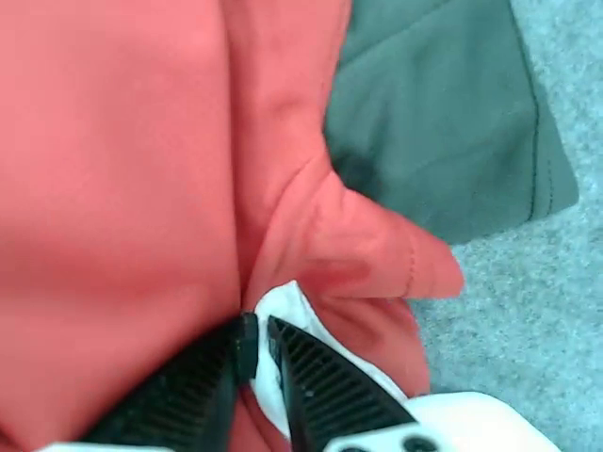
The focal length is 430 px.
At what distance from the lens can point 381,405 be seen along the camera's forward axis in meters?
0.081

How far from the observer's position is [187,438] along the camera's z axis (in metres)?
0.076

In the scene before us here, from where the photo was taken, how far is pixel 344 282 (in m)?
0.122

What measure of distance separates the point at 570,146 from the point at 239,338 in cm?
10.4

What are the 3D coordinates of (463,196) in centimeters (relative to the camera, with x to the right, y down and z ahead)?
(5.1, -0.8, 12.7)

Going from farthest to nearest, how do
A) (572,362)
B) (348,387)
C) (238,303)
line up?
1. (572,362)
2. (238,303)
3. (348,387)

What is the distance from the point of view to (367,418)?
3.10 inches

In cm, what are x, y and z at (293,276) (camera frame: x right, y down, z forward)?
(0.1, 1.5, 12.1)

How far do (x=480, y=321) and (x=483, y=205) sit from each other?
0.041 metres

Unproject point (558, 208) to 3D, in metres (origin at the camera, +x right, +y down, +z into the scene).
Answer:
(0.078, -0.004, 0.126)

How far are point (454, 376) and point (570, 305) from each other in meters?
0.044

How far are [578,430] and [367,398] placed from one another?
133mm

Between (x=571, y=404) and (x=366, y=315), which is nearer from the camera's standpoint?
(x=366, y=315)

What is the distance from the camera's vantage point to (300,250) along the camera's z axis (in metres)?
0.119

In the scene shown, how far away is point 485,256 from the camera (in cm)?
13.2

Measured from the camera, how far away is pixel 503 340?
0.475 ft

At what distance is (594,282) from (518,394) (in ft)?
0.161

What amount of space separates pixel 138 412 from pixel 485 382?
124 millimetres

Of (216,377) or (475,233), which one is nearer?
(216,377)

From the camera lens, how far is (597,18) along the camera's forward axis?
0.108 meters

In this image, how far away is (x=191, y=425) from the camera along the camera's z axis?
0.258 ft

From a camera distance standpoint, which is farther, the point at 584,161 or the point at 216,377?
the point at 584,161

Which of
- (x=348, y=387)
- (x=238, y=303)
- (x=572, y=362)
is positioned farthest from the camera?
(x=572, y=362)
